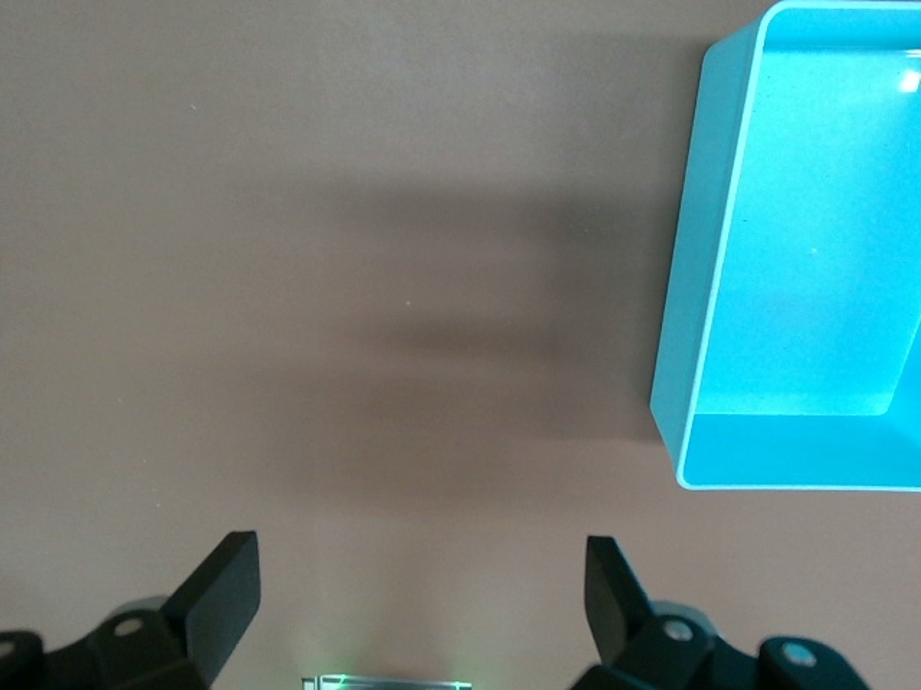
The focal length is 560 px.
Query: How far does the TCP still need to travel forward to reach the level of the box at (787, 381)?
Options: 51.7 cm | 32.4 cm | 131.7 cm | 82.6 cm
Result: 32.4 cm
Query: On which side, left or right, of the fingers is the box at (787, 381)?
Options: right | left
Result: right
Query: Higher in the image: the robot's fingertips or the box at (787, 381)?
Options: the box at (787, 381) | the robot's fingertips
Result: the box at (787, 381)
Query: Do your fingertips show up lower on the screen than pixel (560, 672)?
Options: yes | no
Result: no
